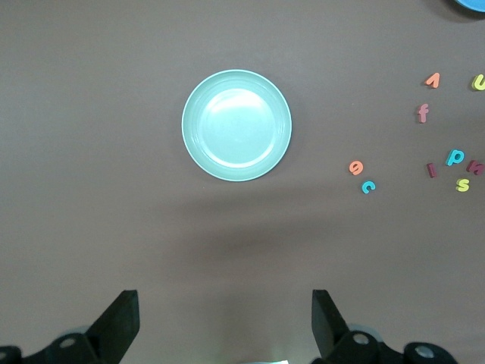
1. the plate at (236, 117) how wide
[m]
0.20 metres.
